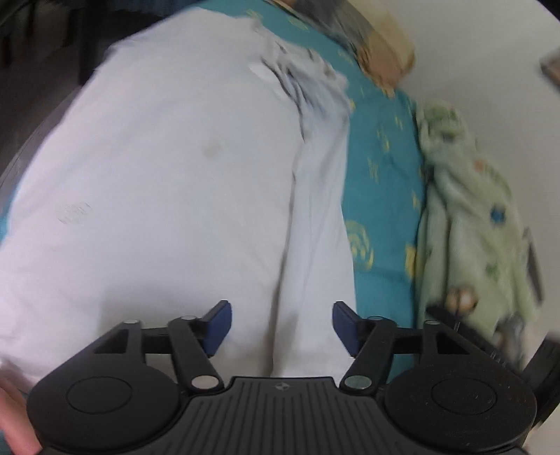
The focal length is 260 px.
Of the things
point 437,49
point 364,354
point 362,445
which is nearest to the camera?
point 362,445

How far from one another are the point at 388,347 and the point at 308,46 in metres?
0.80

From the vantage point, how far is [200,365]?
0.07 metres

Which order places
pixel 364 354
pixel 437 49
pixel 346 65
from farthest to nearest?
1. pixel 437 49
2. pixel 346 65
3. pixel 364 354

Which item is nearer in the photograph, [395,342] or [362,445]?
[362,445]

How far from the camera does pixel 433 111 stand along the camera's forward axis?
805 millimetres

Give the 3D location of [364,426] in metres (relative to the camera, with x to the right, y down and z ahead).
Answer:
(0.018, 0.039, 0.044)

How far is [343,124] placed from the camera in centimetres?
42.0

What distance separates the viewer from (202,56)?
0.32 metres

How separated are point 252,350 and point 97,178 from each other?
0.745 feet

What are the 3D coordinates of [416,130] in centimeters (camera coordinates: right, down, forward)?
(51.3, -43.8, 83.6)

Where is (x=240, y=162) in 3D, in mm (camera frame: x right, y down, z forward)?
(-49, -97, 297)

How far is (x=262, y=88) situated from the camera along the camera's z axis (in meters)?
0.36

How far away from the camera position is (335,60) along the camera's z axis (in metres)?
0.66

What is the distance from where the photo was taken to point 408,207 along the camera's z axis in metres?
0.55

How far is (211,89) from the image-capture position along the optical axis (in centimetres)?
30.4

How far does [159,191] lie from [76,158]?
0.339 feet

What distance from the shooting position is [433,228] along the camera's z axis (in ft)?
1.61

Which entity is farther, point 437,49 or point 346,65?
point 437,49

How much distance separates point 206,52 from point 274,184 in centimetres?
26.6

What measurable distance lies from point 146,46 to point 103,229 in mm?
310

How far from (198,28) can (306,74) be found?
23.0 cm

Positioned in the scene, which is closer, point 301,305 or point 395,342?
point 395,342
